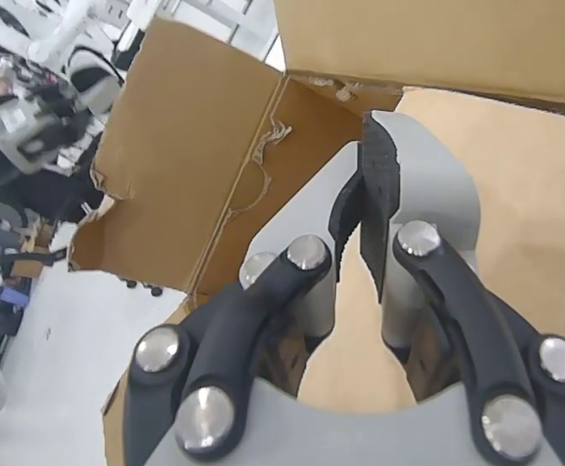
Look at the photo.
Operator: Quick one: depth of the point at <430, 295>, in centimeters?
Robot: About 7.8 cm from the camera.
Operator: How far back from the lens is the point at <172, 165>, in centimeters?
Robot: The point at <172, 165> sits about 38.0 cm away.
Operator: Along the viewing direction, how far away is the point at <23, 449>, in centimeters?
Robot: Estimated at 402.0 cm.
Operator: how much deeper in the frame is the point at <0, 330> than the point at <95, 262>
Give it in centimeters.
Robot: It's 494.6 cm deeper.
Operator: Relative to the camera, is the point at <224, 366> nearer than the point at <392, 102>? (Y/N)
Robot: Y
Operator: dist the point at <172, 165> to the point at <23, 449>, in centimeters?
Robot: About 452.2 cm apart.
